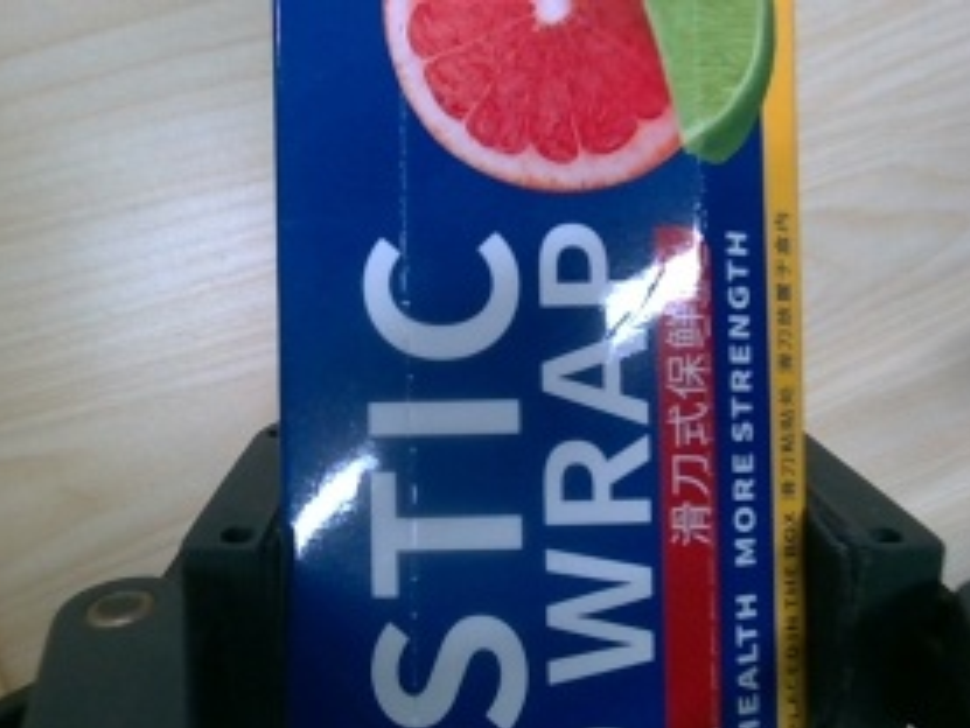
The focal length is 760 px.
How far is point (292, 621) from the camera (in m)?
0.08
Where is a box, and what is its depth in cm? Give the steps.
Position in the image: (537, 201)
Endpoints: (281, 422), (799, 414)
Apparent size = √((799 - 281)² + (422 - 414)²) = 518 px
Physical size ≈ 5.4 cm
Depth = focal length · physical size / apparent size = 760 · 5.4 / 518 = 7.9 cm
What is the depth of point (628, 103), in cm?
7.8
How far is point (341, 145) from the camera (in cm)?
7.7
